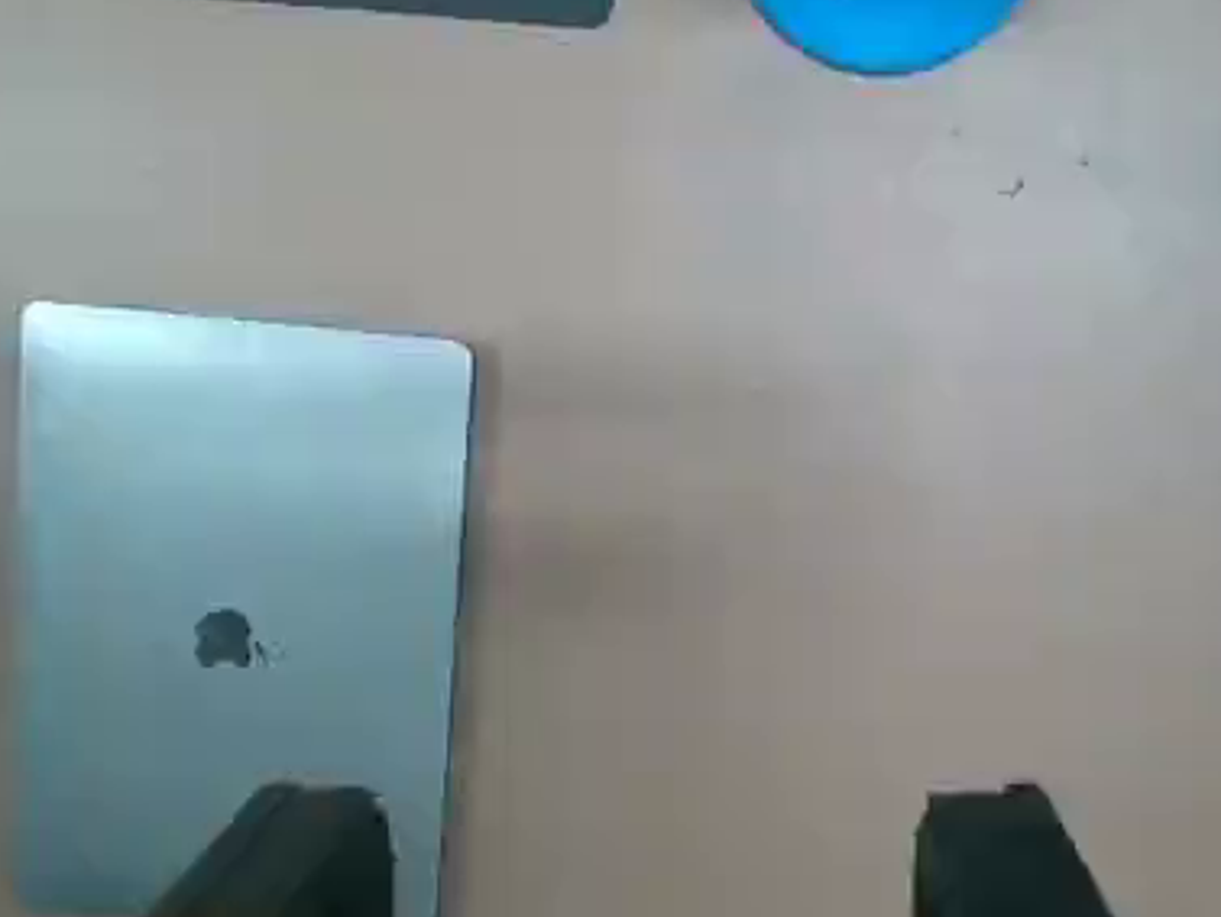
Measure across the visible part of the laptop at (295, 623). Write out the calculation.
Real size ~ 21.0 cm
Opposite edges: (21, 606), (454, 633)
Size in pixels = sqrt((454 - 21)**2 + (633 - 606)**2) = 434 px
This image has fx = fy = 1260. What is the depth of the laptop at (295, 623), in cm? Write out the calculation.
Depth = focal length * real size / size in pixels = 1260 * 21.0 / 434 = 61.0 cm
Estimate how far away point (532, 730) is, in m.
0.606
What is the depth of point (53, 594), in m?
0.598
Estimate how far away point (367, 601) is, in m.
0.595
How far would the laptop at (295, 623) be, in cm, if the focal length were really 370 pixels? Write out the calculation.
Depth = focal length * real size / size in pixels = 370 * 21.0 / 434 = 17.9 cm
